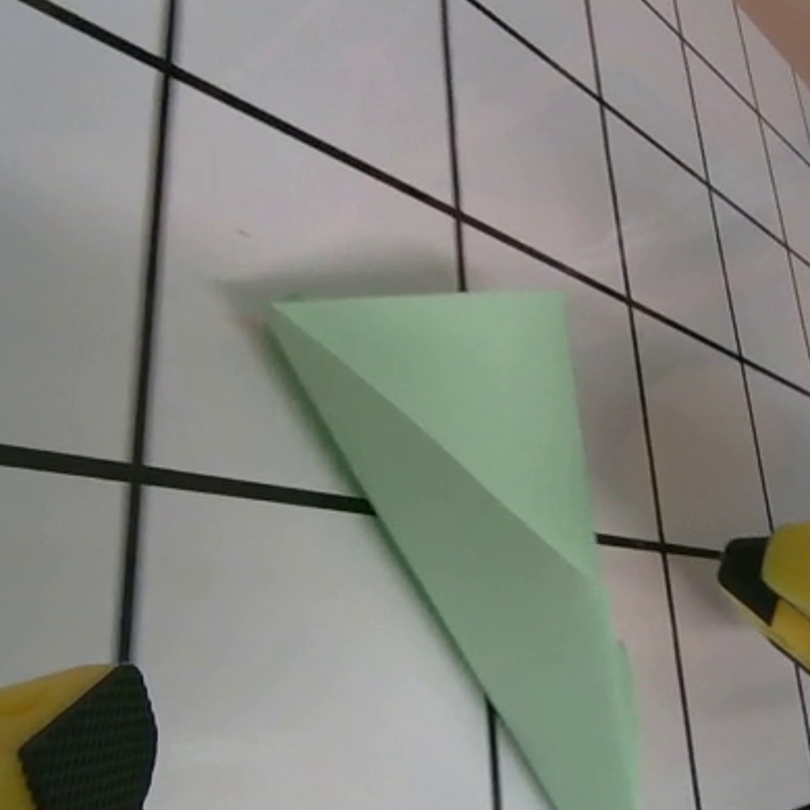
how much further does the gripper need to advance to be level with the green paper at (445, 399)
[A] 202 millimetres
[B] 113 millimetres
[C] 63 millimetres
=> B
Work out how far left or right the green paper is from the claw. I need it in millimetres.
=> left: 9 millimetres
